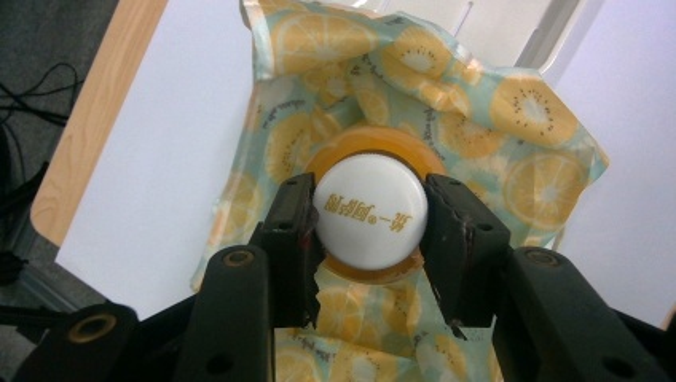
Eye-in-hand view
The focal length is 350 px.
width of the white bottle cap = 3 cm
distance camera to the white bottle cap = 9 cm
